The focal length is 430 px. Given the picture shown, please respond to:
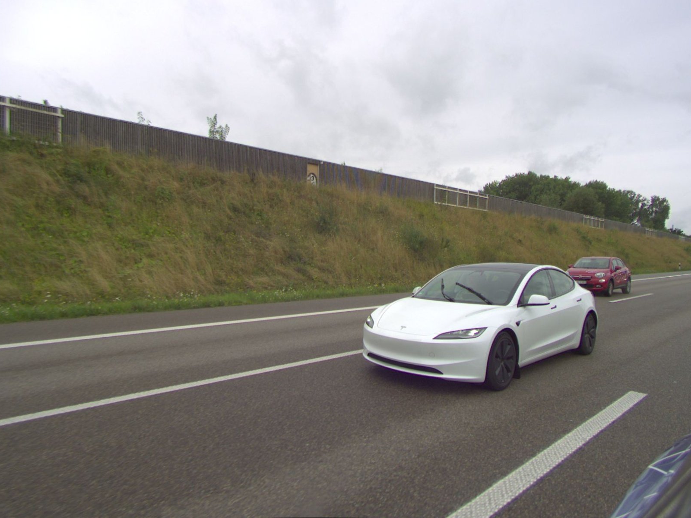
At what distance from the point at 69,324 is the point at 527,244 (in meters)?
41.4

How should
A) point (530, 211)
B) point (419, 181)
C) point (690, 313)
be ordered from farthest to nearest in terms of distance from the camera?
1. point (530, 211)
2. point (419, 181)
3. point (690, 313)

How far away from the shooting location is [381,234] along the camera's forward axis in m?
27.1

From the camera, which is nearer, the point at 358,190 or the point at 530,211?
the point at 358,190

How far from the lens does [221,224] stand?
20.6 metres

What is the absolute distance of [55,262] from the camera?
45.1 ft

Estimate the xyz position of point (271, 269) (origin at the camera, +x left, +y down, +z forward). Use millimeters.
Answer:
(3339, 451, 18960)

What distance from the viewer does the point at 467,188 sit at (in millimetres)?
46608

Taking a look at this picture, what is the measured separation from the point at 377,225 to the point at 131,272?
1771 centimetres

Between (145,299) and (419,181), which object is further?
(419,181)

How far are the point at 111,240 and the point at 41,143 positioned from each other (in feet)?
24.5

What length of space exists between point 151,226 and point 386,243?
552 inches

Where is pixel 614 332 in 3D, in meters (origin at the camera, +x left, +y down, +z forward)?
(-5.31, 1.39, 8.86)

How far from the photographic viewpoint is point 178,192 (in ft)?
69.9

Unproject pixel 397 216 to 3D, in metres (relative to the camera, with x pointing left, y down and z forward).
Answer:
(-3.78, -3.07, 32.04)

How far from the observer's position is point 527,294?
5.74 m

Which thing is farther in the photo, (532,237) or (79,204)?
(532,237)

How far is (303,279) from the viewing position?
19350 millimetres

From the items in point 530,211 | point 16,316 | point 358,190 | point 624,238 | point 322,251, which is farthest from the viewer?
point 624,238

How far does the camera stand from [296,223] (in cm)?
2437

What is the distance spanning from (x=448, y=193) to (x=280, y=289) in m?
29.7

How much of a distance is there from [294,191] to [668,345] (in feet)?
73.9

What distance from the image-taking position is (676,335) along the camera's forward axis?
871 centimetres
